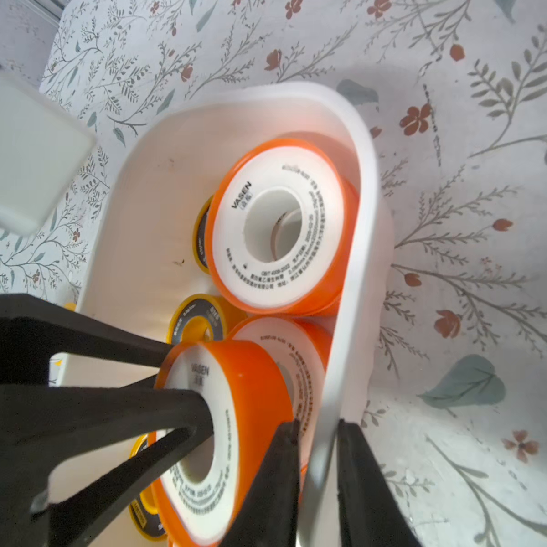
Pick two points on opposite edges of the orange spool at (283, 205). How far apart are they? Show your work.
Real span ≈ 7.0 cm
Endpoints: (264, 313), (295, 139)
Span in the image = √((295 − 264)² + (313 − 139)²) = 177 px
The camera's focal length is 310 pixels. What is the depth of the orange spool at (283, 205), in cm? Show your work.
Distance from the camera = focal length × real span / span in the image = 310 × 7.0 / 177 = 12.3 cm
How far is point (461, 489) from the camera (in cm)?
12.6
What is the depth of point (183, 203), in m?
0.20
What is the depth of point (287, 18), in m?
0.23
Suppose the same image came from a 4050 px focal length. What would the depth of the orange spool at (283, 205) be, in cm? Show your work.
Distance from the camera = focal length × real span / span in the image = 4050 × 7.0 / 177 = 160.2 cm
